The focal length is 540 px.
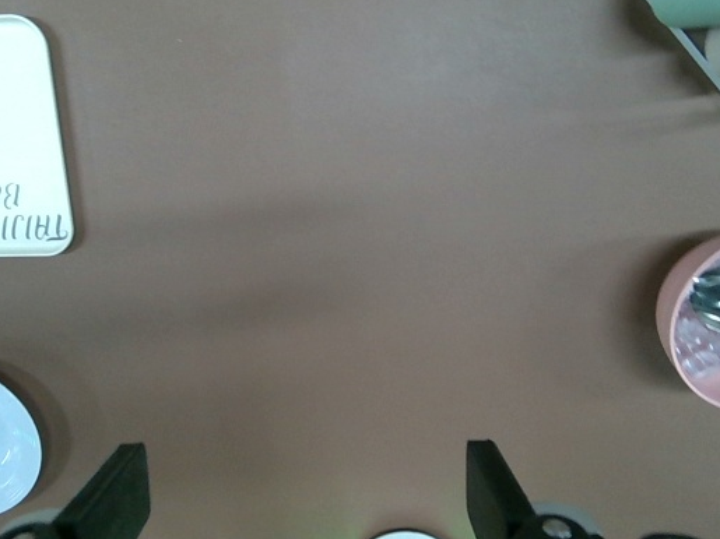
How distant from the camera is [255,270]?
637 millimetres

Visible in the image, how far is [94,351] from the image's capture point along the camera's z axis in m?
0.668

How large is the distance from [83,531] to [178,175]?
542 mm

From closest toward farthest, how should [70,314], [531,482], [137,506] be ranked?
[137,506] < [70,314] < [531,482]

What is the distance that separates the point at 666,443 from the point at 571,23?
0.518m

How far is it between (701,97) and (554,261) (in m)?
0.230

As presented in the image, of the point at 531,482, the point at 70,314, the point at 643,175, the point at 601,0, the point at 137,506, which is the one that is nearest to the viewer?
the point at 137,506

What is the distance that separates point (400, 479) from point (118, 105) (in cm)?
57.1

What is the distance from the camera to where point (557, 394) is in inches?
26.50

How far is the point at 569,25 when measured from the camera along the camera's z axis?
22.01 inches

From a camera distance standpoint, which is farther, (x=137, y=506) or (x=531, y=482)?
(x=531, y=482)

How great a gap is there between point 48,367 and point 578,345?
65.8 cm

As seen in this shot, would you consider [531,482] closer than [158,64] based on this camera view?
No

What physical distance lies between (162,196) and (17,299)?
233 mm

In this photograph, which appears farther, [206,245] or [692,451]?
[692,451]

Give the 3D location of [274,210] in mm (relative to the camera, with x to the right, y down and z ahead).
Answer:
(-98, -68, 618)

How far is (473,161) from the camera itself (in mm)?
599

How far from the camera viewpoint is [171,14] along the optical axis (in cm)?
56.1

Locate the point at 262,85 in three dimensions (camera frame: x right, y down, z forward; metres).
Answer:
(-0.107, -0.201, 0.580)

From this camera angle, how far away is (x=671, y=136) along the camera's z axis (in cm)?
58.8

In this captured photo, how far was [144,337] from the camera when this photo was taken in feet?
2.172

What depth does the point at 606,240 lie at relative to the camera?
621 millimetres

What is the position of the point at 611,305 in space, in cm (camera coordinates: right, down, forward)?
(29.4, 4.1, 64.1)
